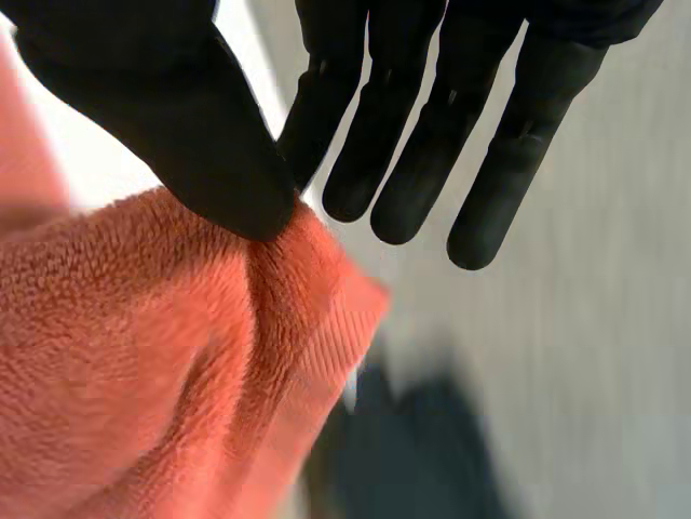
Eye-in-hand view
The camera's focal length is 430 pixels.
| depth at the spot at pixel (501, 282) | 0.604 m. |
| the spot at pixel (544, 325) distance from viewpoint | 0.600 m. |
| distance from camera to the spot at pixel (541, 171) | 0.556 m. |
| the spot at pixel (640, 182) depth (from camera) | 0.526 m. |
